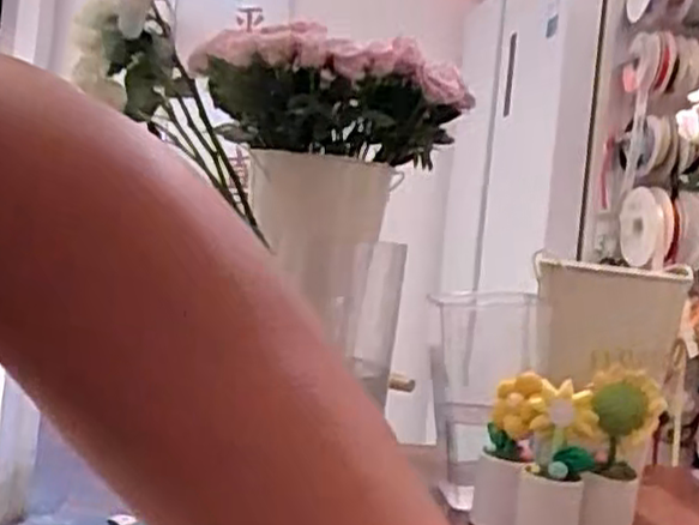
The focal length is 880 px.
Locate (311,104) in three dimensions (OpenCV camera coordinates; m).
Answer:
(-0.045, -0.187, 1.039)

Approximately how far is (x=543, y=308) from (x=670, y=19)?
0.875 meters

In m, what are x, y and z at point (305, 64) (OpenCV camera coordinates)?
(-0.054, -0.242, 1.067)

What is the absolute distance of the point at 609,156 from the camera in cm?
182.9

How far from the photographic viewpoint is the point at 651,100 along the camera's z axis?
165.4cm

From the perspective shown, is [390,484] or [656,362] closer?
[390,484]

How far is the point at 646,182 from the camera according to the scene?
176.1cm

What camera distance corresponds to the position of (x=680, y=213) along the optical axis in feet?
5.554

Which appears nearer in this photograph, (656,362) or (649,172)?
(656,362)

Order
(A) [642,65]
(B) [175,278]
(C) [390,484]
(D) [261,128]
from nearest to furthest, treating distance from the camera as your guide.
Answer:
(C) [390,484] < (B) [175,278] < (D) [261,128] < (A) [642,65]

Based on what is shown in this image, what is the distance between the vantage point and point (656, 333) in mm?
1045

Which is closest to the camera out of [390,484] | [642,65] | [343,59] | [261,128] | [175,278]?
[390,484]

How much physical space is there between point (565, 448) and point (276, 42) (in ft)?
1.884

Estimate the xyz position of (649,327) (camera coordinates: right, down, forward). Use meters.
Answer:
(0.354, 0.077, 1.048)

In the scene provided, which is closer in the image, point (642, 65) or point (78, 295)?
point (78, 295)

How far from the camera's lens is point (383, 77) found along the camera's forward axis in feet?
3.340

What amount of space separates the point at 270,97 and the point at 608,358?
494mm

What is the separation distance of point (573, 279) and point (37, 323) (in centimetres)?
88.5

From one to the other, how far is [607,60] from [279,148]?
814 mm

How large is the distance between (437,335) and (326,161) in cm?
32.8

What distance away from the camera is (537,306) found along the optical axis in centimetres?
110.8

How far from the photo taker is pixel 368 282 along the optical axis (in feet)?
3.292

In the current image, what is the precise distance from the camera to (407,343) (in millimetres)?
1310
